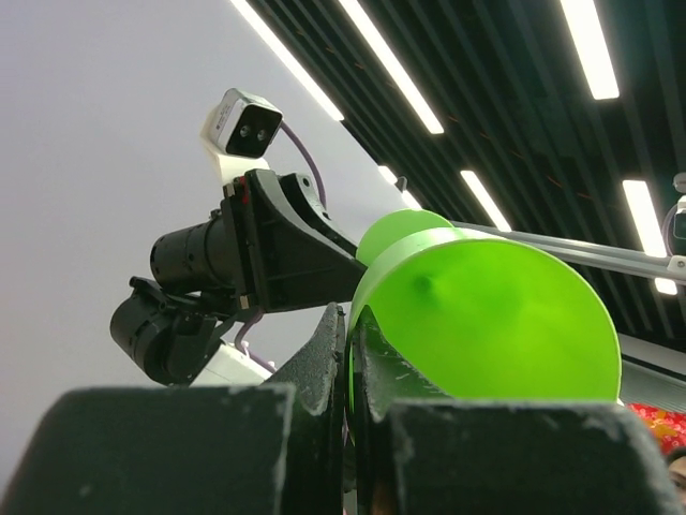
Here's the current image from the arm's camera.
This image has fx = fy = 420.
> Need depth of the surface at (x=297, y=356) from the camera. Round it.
10 centimeters or so.
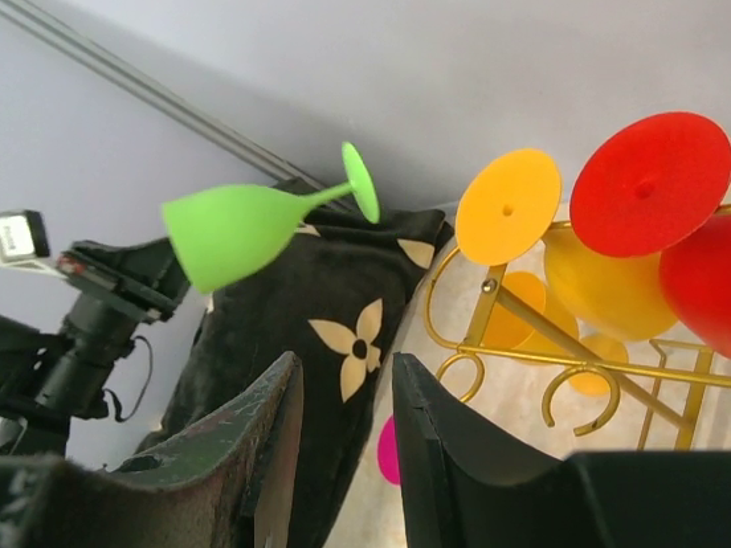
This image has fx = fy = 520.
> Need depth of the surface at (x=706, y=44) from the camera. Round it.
45 centimeters or so.
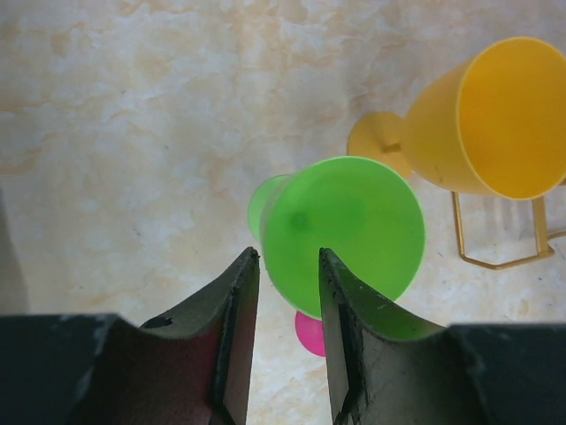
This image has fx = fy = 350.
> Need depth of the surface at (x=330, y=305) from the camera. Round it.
10 centimeters or so.
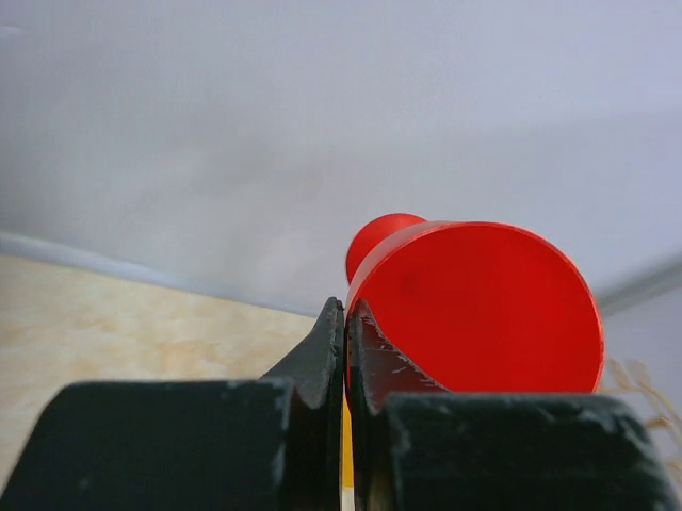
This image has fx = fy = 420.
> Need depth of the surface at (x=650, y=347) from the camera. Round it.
74 centimeters or so.
